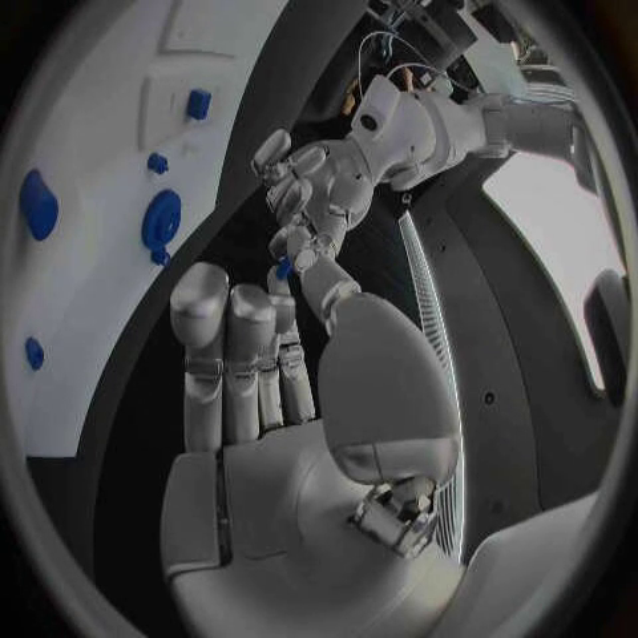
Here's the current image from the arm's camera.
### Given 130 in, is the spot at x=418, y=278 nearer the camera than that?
yes

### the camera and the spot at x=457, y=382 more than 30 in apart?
yes

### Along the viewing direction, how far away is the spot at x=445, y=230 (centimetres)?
160.2 cm

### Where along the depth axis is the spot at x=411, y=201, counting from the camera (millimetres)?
2153 mm

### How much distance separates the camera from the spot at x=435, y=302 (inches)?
61.7 in

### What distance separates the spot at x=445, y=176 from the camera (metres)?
1.683 m

